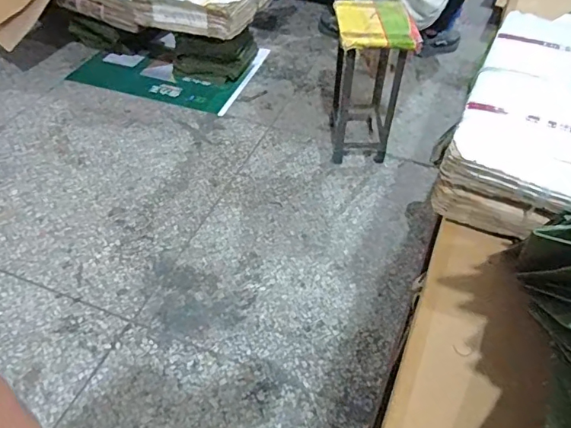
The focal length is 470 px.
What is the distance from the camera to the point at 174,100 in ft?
6.883

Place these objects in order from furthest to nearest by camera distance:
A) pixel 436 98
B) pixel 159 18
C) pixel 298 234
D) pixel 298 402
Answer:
pixel 436 98 → pixel 159 18 → pixel 298 234 → pixel 298 402

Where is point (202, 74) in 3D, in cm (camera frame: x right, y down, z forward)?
(-38.0, -64.3, 216.5)

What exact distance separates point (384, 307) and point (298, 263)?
297 mm

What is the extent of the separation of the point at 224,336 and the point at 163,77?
136.7cm

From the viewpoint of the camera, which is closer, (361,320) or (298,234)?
(361,320)

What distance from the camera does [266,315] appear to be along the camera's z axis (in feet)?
4.510

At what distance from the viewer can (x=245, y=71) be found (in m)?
2.175

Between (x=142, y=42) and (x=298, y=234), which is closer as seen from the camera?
(x=298, y=234)

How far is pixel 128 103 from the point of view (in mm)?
2039

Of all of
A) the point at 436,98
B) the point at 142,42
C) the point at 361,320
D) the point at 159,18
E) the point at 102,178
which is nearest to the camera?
the point at 361,320

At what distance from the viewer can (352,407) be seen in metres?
1.204

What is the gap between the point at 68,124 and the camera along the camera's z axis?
1935 millimetres

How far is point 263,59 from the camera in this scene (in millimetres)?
2307

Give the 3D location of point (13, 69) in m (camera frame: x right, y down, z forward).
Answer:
(-1.276, -0.677, 2.207)

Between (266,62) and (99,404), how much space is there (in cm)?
168.9

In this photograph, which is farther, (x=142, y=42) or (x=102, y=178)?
(x=142, y=42)

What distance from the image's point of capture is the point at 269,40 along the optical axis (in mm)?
2459

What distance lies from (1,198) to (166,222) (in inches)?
23.39

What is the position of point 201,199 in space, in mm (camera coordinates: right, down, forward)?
(-300, -51, 1684)

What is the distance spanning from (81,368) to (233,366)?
40.1cm

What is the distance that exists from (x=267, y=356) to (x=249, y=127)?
1.004 meters

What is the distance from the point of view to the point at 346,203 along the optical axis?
5.491ft
